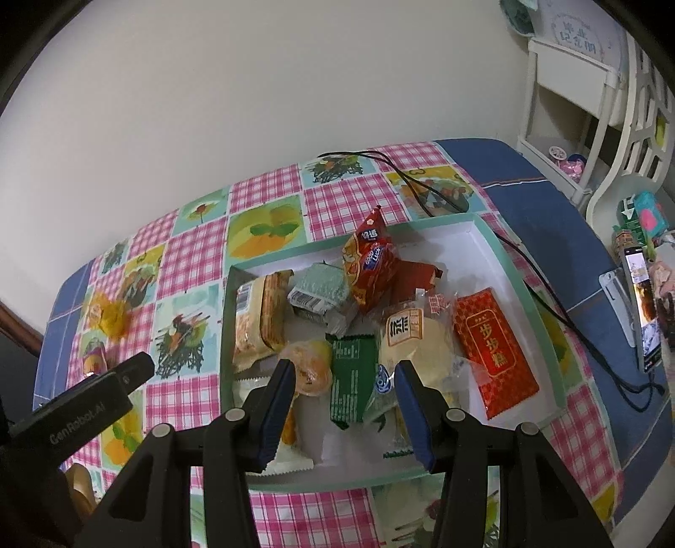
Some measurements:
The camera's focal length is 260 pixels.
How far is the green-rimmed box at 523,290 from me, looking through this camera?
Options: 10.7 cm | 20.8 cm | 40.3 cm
20.8 cm
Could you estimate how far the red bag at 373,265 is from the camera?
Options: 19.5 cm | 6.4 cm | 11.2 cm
19.5 cm
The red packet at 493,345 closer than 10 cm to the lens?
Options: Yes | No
No
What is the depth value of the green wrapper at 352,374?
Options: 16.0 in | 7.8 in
7.8 in
